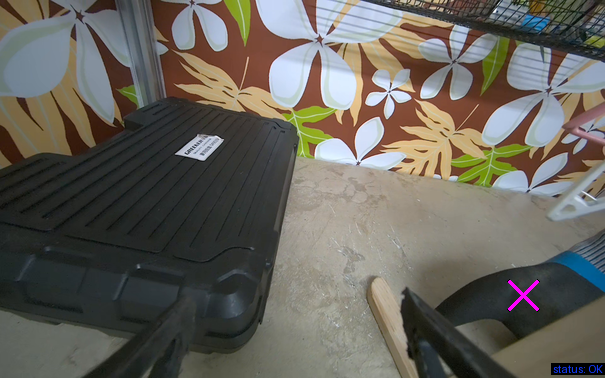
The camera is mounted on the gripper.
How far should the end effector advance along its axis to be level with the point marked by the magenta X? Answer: To be level with the point marked by the magenta X, the gripper must still advance 2.4in.
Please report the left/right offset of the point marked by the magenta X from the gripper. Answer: The left-right offset of the point marked by the magenta X with respect to the end effector is 7.7in to the right.
